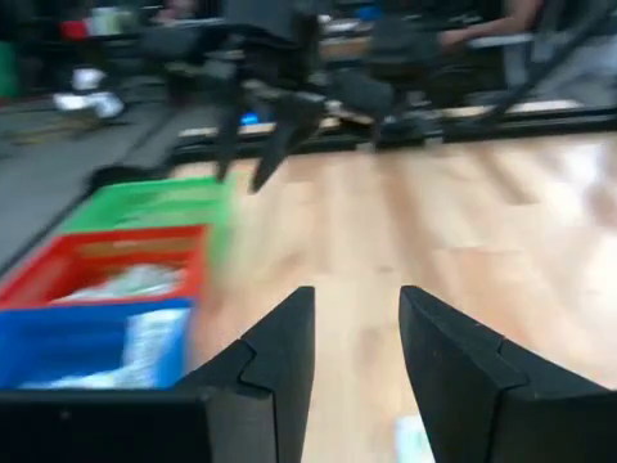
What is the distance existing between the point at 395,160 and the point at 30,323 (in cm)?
49.1

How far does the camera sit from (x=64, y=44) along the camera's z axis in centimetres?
409.2

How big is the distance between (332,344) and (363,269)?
99mm

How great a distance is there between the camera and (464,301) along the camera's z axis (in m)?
0.349

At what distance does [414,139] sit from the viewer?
0.656 metres

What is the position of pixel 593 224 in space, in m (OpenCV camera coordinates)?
(0.300, -0.007, 0.427)

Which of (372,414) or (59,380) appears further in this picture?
(59,380)

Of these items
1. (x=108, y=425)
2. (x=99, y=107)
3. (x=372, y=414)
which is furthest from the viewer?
(x=99, y=107)

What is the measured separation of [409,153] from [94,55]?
14.320 ft

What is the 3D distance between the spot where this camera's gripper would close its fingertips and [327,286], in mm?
280

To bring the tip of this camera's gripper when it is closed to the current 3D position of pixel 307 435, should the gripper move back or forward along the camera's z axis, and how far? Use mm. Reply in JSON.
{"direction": "forward", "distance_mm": 153}

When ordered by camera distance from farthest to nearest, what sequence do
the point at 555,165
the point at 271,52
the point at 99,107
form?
1. the point at 99,107
2. the point at 555,165
3. the point at 271,52

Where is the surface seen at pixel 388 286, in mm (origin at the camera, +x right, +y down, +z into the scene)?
(74, 50, 378)

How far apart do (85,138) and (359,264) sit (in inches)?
162.37

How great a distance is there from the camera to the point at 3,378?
0.993ft

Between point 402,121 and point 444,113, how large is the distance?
3.00 inches

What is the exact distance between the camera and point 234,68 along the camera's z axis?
0.315 meters

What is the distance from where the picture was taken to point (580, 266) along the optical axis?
0.372 m

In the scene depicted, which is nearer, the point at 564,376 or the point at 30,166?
the point at 564,376

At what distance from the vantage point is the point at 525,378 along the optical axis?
6.0 centimetres

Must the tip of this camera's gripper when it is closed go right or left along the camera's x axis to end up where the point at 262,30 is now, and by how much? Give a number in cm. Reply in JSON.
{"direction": "left", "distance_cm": 4.3}

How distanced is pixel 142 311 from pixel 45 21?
4.979 m

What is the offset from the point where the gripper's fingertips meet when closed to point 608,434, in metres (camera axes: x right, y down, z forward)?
(0.016, -0.001, -0.070)

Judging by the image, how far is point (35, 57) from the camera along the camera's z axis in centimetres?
436.3

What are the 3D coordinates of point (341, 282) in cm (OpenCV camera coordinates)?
(3.1, 4.8, 39.1)

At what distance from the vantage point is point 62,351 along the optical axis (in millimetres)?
326

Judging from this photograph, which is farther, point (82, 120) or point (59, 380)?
point (82, 120)
